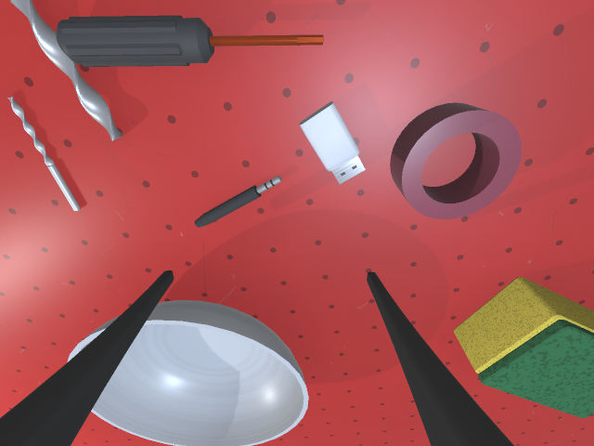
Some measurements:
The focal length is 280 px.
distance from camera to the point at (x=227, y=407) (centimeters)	23
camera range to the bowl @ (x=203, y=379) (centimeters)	23
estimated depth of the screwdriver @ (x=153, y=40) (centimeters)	10
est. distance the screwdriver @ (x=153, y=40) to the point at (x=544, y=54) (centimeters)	15
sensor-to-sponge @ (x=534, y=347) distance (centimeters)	15
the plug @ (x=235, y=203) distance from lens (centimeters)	14
